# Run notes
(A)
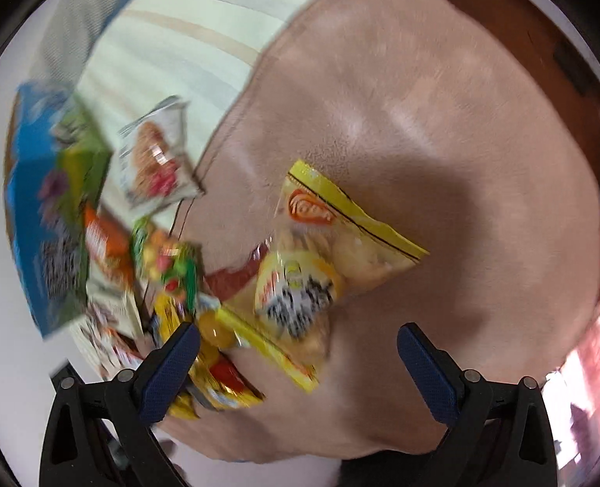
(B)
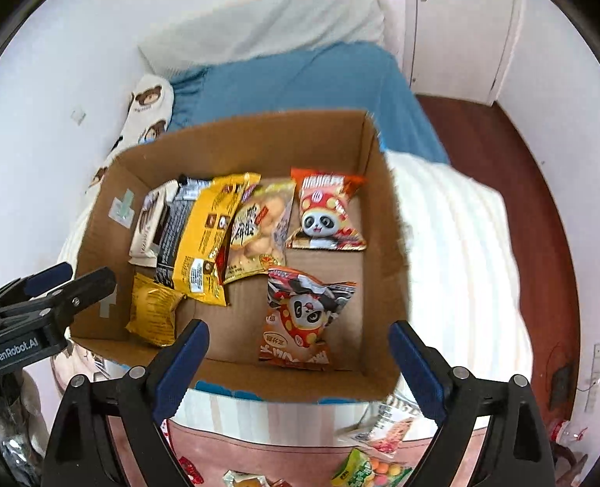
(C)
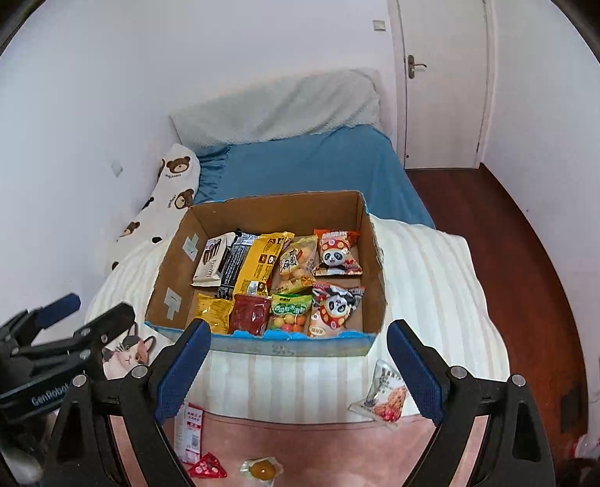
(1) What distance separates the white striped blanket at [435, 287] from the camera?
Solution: 396 mm
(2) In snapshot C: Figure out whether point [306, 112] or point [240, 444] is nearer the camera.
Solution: Point [240, 444]
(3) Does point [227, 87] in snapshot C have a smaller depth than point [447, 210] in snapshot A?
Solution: Nope
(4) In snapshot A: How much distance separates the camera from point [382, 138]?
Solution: 121 mm
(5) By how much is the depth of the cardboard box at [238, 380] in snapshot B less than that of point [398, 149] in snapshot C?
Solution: 1544 mm
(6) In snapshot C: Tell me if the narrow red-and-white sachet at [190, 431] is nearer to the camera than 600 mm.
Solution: Yep
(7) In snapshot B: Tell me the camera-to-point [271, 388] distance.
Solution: 157 mm
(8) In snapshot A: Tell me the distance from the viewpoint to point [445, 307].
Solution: 134 mm
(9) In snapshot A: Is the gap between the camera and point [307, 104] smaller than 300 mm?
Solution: Yep
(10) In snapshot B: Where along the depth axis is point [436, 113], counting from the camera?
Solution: 1301 mm
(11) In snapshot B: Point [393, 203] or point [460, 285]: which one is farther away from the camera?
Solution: Point [460, 285]
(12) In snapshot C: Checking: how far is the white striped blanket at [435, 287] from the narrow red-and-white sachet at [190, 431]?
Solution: 520 mm
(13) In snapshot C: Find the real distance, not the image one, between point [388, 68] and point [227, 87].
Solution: 1094 mm
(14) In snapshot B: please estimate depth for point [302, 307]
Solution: 220 mm
